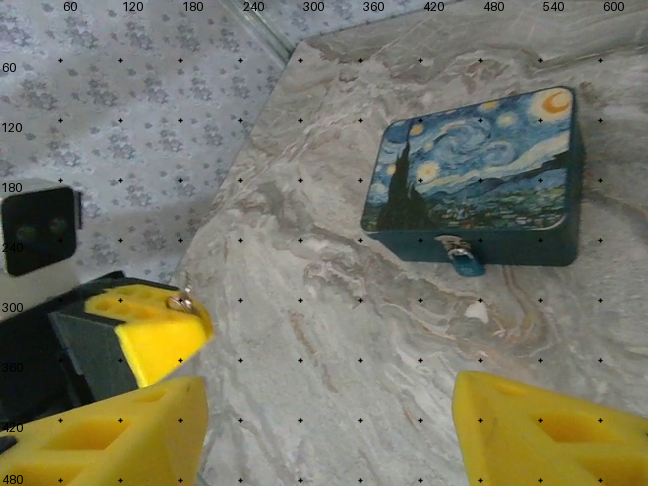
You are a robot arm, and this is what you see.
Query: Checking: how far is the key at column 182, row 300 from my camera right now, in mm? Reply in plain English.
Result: From where the picture was taken, the key at column 182, row 300 is about 183 mm away.
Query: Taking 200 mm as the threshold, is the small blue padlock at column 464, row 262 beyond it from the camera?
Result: Yes
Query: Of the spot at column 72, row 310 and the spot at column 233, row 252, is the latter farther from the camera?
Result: Yes
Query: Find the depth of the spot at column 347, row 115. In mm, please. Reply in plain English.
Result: In camera coordinates, the spot at column 347, row 115 has a depth of 589 mm.
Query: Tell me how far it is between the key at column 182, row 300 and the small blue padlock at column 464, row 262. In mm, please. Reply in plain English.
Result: As the crow flies, the key at column 182, row 300 to the small blue padlock at column 464, row 262 is 258 mm.
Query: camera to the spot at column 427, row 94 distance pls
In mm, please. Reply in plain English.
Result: The camera sees the spot at column 427, row 94 at a depth of 507 mm.
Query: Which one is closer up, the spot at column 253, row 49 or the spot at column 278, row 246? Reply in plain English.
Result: Of the spot at column 253, row 49 and the spot at column 278, row 246, nearest the camera position is the spot at column 278, row 246.
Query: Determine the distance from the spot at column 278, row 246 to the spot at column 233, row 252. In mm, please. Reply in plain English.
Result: As the crow flies, the spot at column 278, row 246 to the spot at column 233, row 252 is 98 mm.
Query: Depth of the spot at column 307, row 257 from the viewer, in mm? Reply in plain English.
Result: The spot at column 307, row 257 appears at a camera distance of 513 mm.
